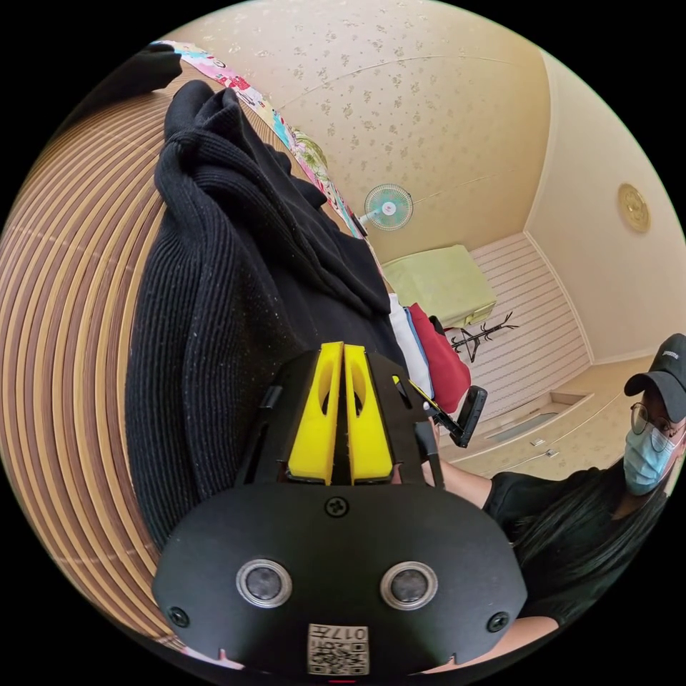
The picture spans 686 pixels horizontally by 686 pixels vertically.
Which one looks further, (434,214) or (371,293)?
(434,214)

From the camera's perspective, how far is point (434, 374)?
755mm

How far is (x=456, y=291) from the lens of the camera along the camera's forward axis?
2621mm

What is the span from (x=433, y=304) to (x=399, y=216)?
1.469 metres

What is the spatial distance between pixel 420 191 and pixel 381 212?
2.272 ft

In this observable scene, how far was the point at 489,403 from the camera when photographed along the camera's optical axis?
273.5 centimetres

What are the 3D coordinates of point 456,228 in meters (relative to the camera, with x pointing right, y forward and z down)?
(1.594, 2.355, -1.775)

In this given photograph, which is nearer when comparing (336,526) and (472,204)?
(336,526)

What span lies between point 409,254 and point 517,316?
214.6cm

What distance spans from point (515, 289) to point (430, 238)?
185.2 cm

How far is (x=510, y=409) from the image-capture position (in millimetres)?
2582

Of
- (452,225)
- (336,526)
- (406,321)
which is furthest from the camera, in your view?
(452,225)

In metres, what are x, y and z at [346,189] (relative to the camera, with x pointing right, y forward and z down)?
(0.003, 1.605, -1.585)

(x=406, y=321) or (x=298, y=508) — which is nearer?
(x=298, y=508)

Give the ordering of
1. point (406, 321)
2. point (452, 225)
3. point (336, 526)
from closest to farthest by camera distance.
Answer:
point (336, 526)
point (406, 321)
point (452, 225)

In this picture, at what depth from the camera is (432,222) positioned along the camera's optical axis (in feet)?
7.303

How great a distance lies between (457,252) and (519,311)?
1.513 m

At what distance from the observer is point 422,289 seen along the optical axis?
278.4cm

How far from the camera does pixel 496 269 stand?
9.328 ft

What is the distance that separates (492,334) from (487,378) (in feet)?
2.374

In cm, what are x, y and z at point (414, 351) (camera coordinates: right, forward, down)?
(24.3, 70.1, 0.4)

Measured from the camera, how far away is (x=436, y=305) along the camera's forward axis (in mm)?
2721

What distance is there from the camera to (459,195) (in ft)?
5.905
